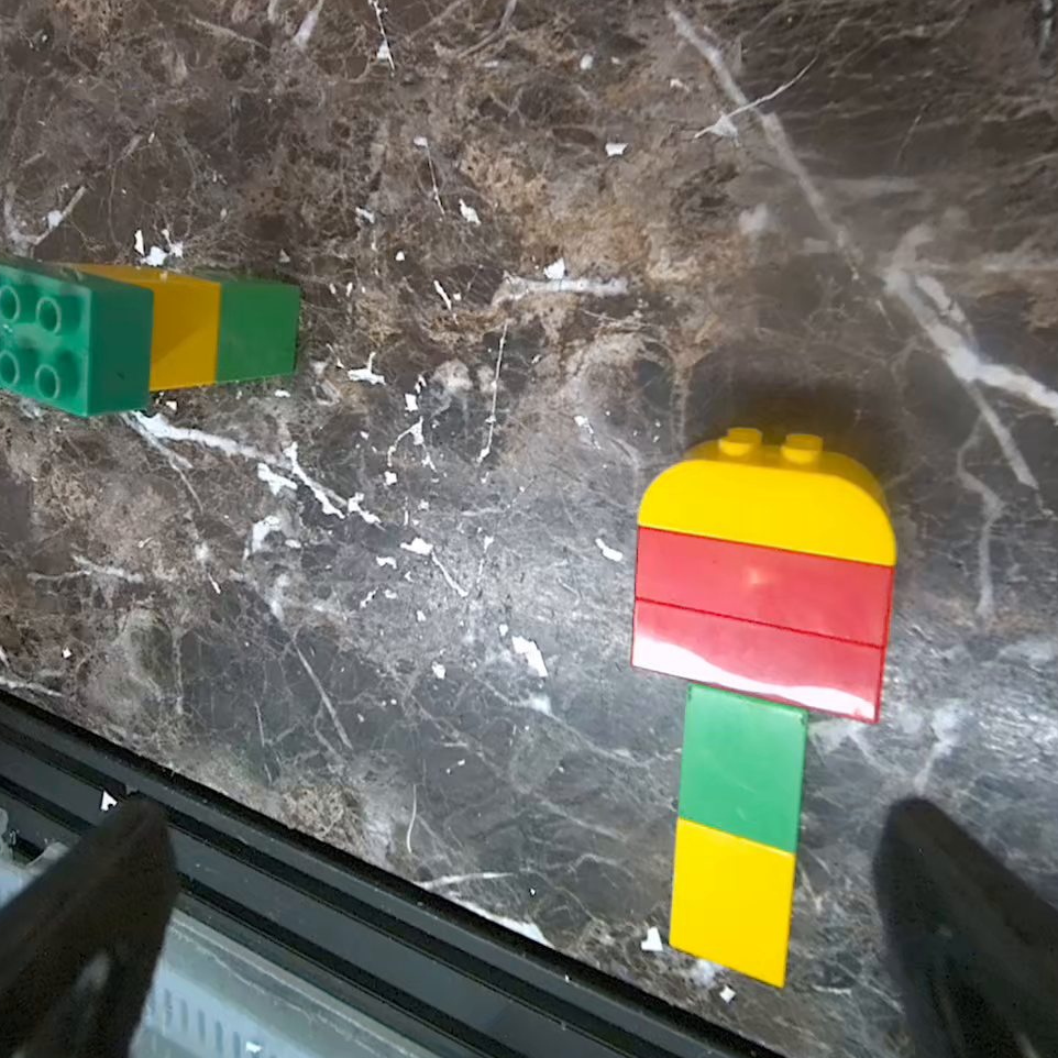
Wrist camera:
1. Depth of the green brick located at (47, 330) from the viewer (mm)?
191mm
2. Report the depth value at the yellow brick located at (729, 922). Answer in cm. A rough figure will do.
21cm
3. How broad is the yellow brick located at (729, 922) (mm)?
32mm
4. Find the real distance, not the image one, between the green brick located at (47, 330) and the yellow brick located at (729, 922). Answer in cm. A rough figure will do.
24cm
